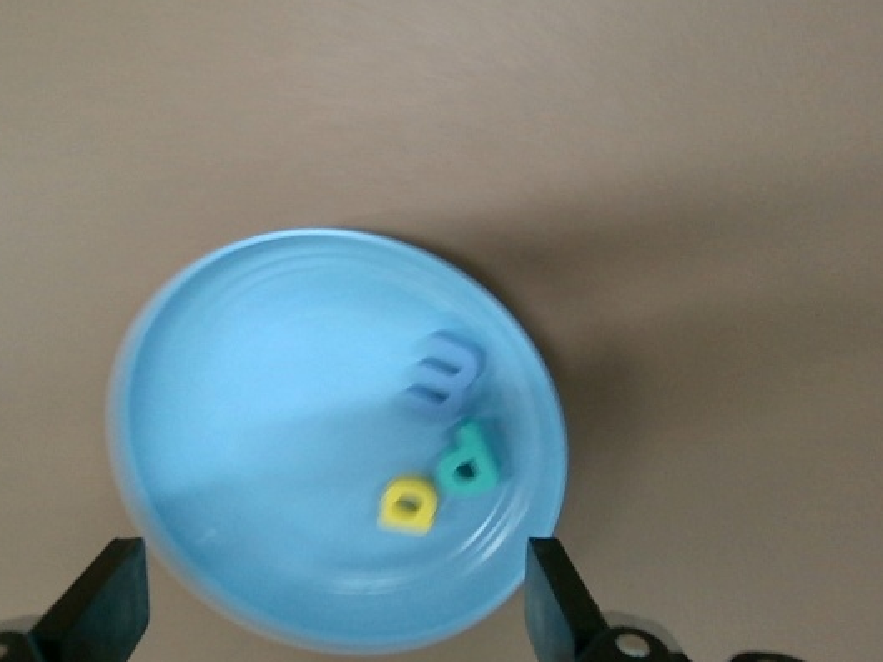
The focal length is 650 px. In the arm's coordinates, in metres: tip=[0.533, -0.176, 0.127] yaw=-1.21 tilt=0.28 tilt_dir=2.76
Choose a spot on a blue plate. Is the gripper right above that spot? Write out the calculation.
Blue plate: at (276, 391)
Spot straight below the gripper: (408, 371)
Offset right in the picture ≈ -0.060 m
Offset up in the picture ≈ -0.013 m
Picture right, in the arm's axes = (cos(yaw), sin(yaw)) = (cos(-1.21), sin(-1.21)) = (0.353, -0.936)
Picture up, in the arm's axes = (-sin(yaw), cos(yaw)) = (0.936, 0.353)
Move = offset right × picture right + offset up × picture up = -0.060 × (0.353, -0.936) + (-0.013) × (0.936, 0.353) = (-0.033, 0.052) m
New position = tip + move = (0.533, -0.176) + (-0.033, 0.052) = (0.500, -0.124) m
Distance to move = √((-0.033)² + 0.052²) = 0.062 m
Lined up (within 0.02 m)? 0.062 ≥ 0.02, so no
